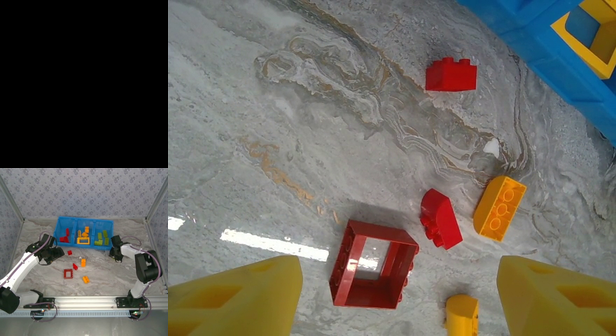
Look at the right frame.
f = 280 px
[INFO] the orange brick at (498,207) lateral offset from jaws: Right: 10 centimetres.
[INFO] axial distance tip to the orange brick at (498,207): 17 centimetres.
